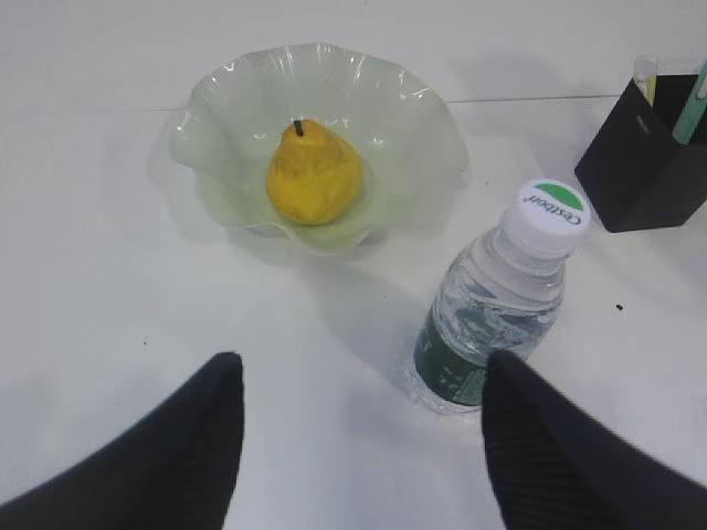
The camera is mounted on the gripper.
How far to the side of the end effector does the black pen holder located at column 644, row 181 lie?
right by 21 cm

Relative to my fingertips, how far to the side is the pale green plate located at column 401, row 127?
right by 4 cm

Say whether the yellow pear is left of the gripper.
yes

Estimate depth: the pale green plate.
46 cm

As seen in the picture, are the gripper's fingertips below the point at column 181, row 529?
no

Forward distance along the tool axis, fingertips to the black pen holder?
30 cm

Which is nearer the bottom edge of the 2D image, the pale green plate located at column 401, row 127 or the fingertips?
the fingertips

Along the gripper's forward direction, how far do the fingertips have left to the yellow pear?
27 cm

